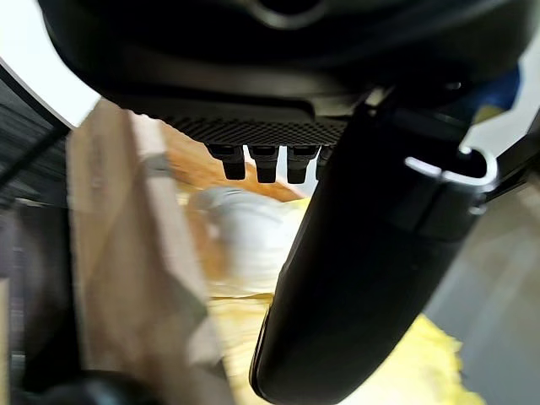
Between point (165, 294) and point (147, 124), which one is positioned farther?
point (147, 124)

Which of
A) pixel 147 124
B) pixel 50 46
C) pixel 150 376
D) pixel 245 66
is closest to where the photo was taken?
pixel 245 66

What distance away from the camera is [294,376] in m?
0.060

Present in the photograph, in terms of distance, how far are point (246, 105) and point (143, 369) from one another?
7.9 centimetres

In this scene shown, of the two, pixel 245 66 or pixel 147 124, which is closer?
pixel 245 66

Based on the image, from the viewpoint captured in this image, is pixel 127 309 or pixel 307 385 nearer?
pixel 307 385

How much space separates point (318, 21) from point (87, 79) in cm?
4.7

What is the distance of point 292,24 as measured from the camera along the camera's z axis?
1.55 inches

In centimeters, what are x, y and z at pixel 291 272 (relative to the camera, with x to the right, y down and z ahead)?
(0.2, 1.2, 5.4)

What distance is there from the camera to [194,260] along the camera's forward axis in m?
0.089

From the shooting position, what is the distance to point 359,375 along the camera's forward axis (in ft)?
0.198

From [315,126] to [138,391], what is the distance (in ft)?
0.282

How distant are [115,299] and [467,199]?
0.345 ft

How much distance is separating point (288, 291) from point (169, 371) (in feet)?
0.150

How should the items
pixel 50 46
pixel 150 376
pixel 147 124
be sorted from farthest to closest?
pixel 50 46 → pixel 147 124 → pixel 150 376

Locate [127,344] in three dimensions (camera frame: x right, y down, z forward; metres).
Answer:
(-0.048, 0.041, 0.080)

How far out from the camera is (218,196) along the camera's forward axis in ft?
0.629

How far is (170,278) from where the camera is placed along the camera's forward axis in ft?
0.264

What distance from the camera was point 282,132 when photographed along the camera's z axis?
0.240 feet

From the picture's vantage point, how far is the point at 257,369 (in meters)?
0.067

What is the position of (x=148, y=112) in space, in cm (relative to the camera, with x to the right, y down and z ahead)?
(-3.2, -2.4, 6.1)

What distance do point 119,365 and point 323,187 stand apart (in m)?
0.084

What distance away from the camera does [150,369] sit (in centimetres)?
7.3
